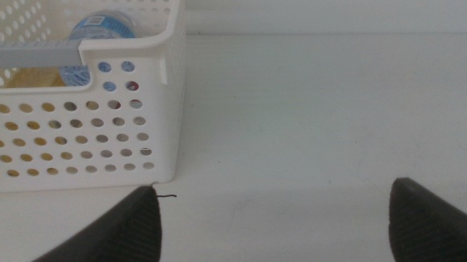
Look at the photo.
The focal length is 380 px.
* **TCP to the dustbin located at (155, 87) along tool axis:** 15.9 centimeters
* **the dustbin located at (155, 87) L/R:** left
